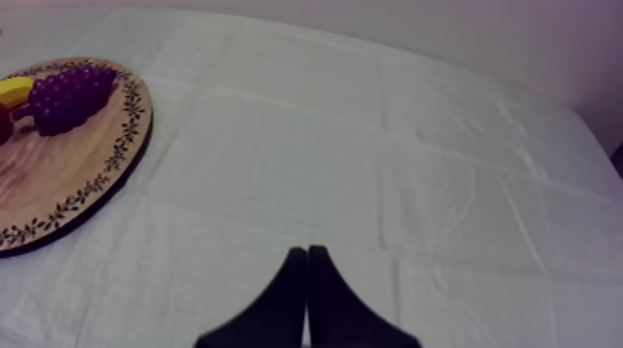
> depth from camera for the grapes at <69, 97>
The camera is 11.6 inches from the grapes at <69, 97>.
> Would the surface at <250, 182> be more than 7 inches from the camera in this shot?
Yes
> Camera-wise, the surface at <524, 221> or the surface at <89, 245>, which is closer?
The surface at <89, 245> is in front.
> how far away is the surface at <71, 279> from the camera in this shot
I'd estimate 8.7 inches.
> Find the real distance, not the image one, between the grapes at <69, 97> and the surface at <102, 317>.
Somewhere around 8.8 inches.
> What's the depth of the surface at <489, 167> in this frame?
The depth is 17.8 inches.
